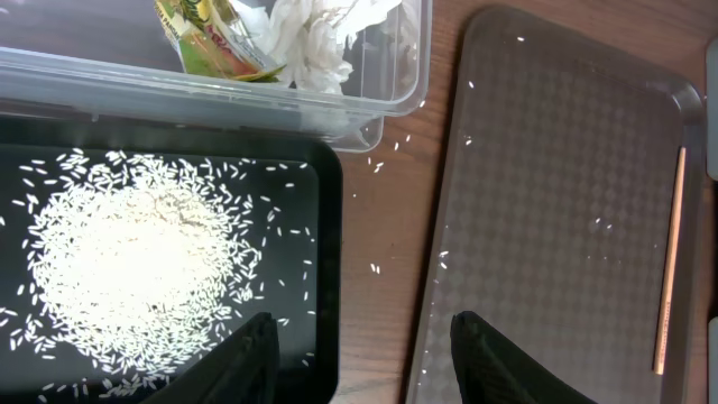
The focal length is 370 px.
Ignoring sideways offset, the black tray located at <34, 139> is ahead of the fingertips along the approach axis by 15.6 cm.
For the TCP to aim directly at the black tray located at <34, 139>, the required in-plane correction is 21.2 cm to the left and 0.6 cm up.
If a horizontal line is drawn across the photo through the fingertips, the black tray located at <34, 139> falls above it.
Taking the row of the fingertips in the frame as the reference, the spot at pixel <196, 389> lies below it.
